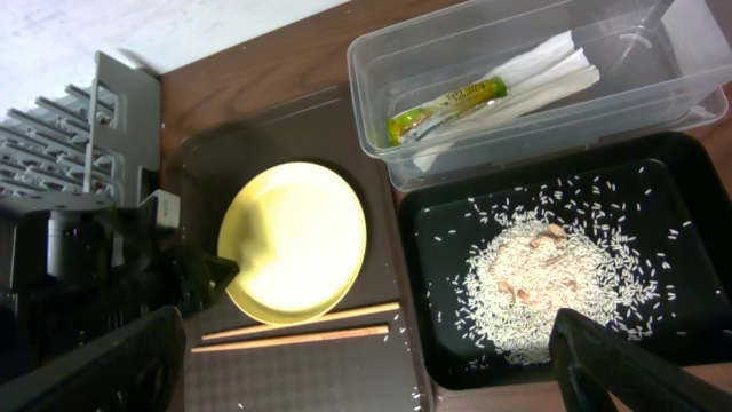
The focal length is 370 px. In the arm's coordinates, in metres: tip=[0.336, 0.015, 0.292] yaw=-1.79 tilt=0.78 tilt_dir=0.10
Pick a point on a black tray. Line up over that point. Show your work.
Black tray: pixel (687, 198)
Going straight down, the gripper lands at: (451, 325)
Gap right in the picture ≈ 0.219 m
Gap up in the picture ≈ 0.111 m
Picture right, in the arm's axes = (cos(yaw), sin(yaw)) = (cos(-1.79), sin(-1.79)) = (-0.217, -0.976)
Picture up, in the arm's axes = (-sin(yaw), cos(yaw)) = (0.976, -0.217)
Move = gap right * picture right + gap up * picture up = 0.219 * (-0.217, -0.976) + 0.111 * (0.976, -0.217) = (0.061, -0.238) m
Target = tip + move = (0.336, 0.015) + (0.061, -0.238) = (0.397, -0.223) m
Length of the move = sqrt(0.061^2 + (-0.238)^2) = 0.246 m
Lined up before moving (within 0.02 m)? 0.246 >= 0.02, so no
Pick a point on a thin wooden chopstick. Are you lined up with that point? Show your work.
Thin wooden chopstick: pixel (390, 307)
Going straight down, the gripper lands at: (451, 325)
Gap right in the picture ≈ -0.060 m
Gap up in the picture ≈ 0.017 m
Picture right, in the arm's axes = (cos(yaw), sin(yaw)) = (cos(-1.79), sin(-1.79)) = (-0.217, -0.976)
Picture up, in the arm's axes = (-sin(yaw), cos(yaw)) = (0.976, -0.217)
Move = gap right * picture right + gap up * picture up = -0.060 * (-0.217, -0.976) + 0.017 * (0.976, -0.217) = (0.030, 0.055) m
Target = tip + move = (0.336, 0.015) + (0.030, 0.055) = (0.366, 0.070) m
Length of the move = sqrt(0.030^2 + 0.055^2) = 0.063 m
Lined up (within 0.02 m)? 0.063 >= 0.02, so no
